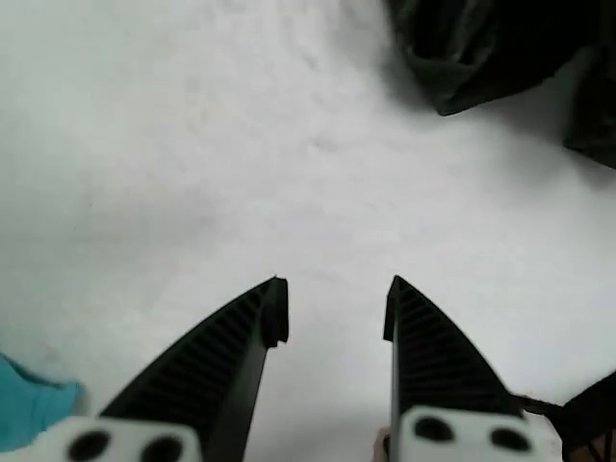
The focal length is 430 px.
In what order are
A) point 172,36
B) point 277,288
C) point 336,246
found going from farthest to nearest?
1. point 336,246
2. point 172,36
3. point 277,288

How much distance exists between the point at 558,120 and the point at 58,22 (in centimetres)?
21.2

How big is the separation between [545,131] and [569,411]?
0.572 ft

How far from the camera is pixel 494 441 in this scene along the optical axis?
7.3 cm

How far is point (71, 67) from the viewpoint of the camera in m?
0.181

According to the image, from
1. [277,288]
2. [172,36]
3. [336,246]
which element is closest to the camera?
[277,288]

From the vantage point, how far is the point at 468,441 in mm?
72

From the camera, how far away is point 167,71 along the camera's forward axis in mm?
181

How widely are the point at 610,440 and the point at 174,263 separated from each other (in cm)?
26.6

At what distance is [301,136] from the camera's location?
0.193 m

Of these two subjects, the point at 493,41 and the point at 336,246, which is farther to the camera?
the point at 336,246

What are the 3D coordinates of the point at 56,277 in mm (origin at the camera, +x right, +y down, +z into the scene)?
(-130, 24, 226)

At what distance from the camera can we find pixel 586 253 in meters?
0.217

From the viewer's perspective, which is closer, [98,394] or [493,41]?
[493,41]

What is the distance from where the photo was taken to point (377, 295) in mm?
230

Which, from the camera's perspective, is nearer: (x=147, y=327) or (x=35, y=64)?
(x=35, y=64)

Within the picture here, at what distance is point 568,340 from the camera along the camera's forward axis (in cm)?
24.1

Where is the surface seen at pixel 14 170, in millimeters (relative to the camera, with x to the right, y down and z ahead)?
(-135, -28, 200)

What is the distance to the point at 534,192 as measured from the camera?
0.203 metres

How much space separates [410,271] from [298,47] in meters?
0.120

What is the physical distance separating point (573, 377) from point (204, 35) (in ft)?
0.875

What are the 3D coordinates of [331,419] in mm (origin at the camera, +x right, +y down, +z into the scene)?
(15, 117, 271)

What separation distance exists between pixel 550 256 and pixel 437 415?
17.3cm
